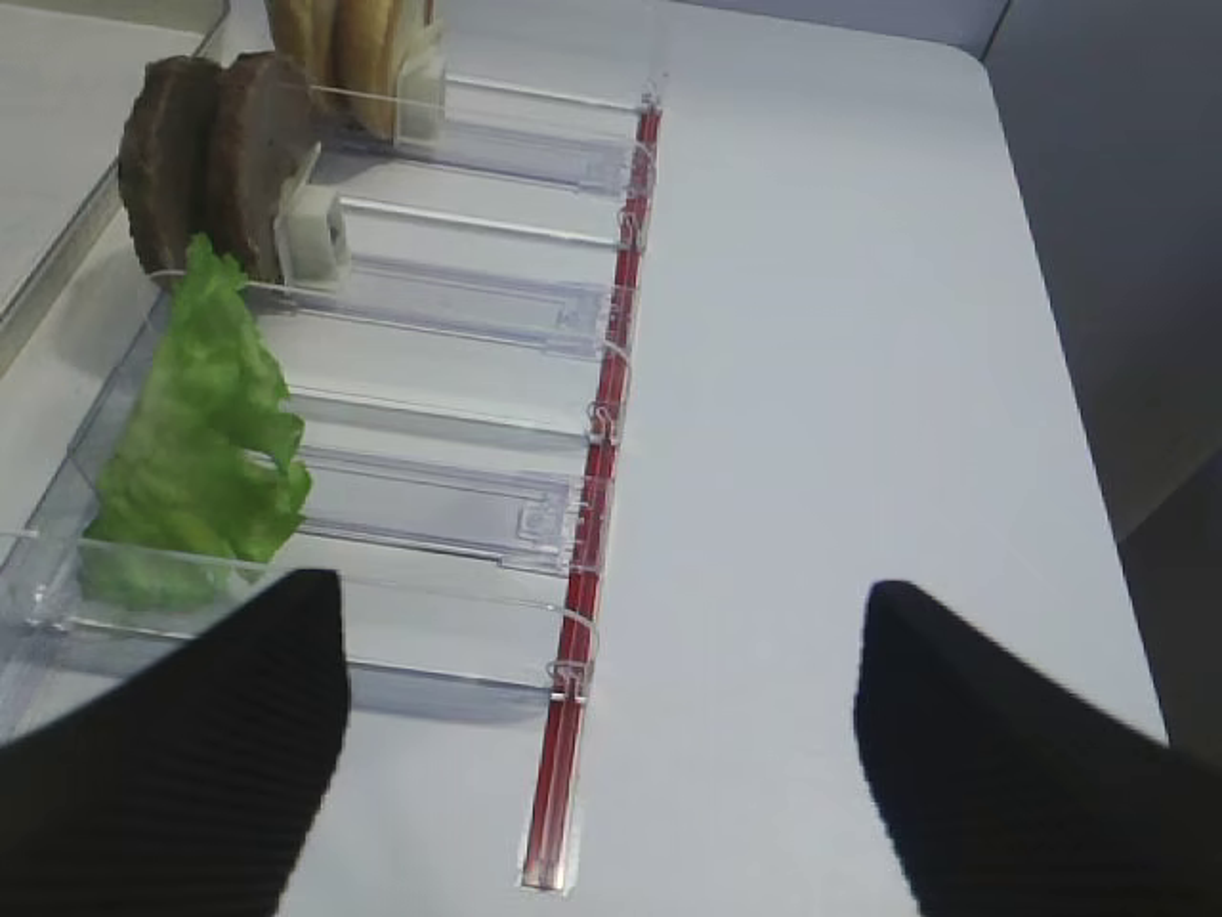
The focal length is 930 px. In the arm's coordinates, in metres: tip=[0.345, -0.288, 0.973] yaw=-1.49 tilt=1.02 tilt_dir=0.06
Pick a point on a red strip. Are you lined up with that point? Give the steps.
Red strip: pixel (583, 633)
Going straight down, the gripper lands at: (583, 901)
Gap right in the picture ~ -0.002 m
Gap up in the picture ~ 0.081 m
Picture right, in the arm's axes = (cos(yaw), sin(yaw)) = (cos(-1.49), sin(-1.49)) = (0.081, -0.997)
Picture up, in the arm's axes = (-sin(yaw), cos(yaw)) = (0.997, 0.081)
Move = gap right * picture right + gap up * picture up = -0.002 * (0.081, -0.997) + 0.081 * (0.997, 0.081) = (0.081, 0.009) m
Goal = tip + move = (0.345, -0.288) + (0.081, 0.009) = (0.426, -0.279) m
Distance to move = sqrt(0.081**2 + 0.009**2) = 0.081 m
Lined up (within 0.02 m)? 0.081 >= 0.02, so no
